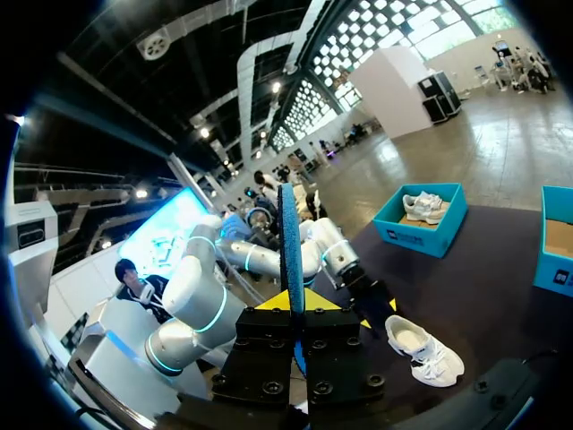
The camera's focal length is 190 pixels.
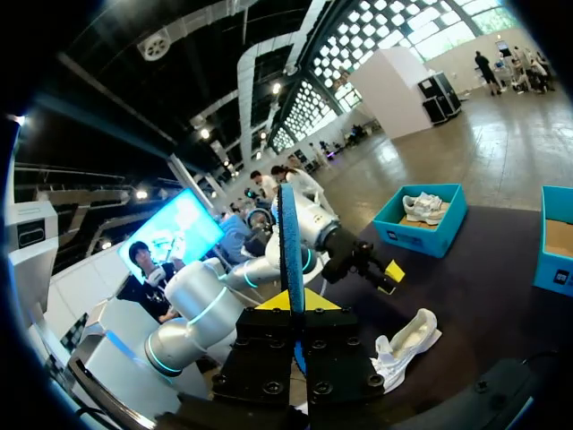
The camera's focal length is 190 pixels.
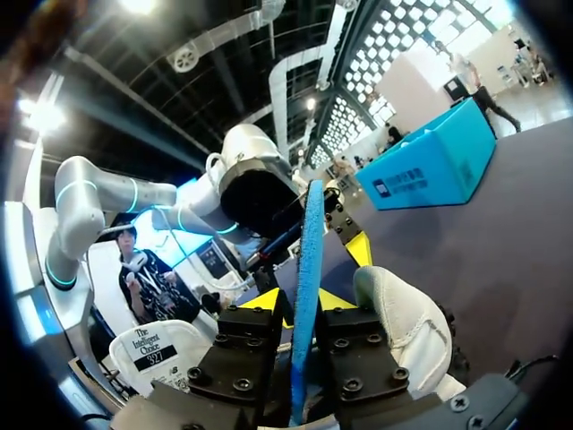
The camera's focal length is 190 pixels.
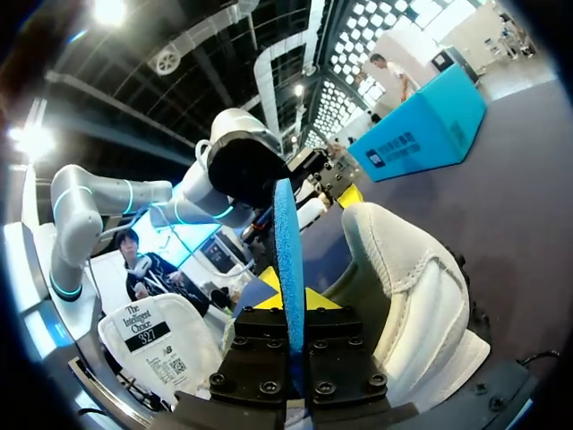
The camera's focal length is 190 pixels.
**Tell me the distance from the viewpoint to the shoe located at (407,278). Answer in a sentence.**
The distance between the lens and the shoe located at (407,278) is 0.06 metres.

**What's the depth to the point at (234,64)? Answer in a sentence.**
From where the picture was taken, the point at (234,64) is about 3.72 metres away.

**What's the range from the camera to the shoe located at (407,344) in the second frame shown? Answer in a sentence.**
The depth of the shoe located at (407,344) in the second frame shown is 0.38 metres.

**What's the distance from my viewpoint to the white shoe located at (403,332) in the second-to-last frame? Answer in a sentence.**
The camera sees the white shoe located at (403,332) in the second-to-last frame at a depth of 0.07 metres.

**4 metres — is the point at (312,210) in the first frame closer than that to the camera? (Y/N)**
Y

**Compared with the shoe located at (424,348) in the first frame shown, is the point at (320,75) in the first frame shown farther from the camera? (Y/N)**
Y

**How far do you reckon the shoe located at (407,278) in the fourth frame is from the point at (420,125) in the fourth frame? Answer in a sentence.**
The actual distance between the shoe located at (407,278) in the fourth frame and the point at (420,125) in the fourth frame is close to 0.32 metres.

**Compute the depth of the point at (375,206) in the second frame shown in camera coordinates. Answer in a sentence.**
The point at (375,206) in the second frame shown has a depth from the camera of 3.01 metres.

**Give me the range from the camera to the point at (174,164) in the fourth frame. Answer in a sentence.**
The estimated depth of the point at (174,164) in the fourth frame from the camera is 5.07 metres.

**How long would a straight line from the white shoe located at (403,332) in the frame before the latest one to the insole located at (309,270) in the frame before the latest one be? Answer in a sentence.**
A string stretched from the white shoe located at (403,332) in the frame before the latest one to the insole located at (309,270) in the frame before the latest one would measure 0.05 metres.

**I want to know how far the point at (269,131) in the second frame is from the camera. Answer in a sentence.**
The point at (269,131) in the second frame is at a depth of 7.43 metres.

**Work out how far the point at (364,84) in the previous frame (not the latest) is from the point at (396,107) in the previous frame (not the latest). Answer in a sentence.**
The estimated distance from the point at (396,107) in the previous frame (not the latest) to the point at (364,84) in the previous frame (not the latest) is 1.54 metres.

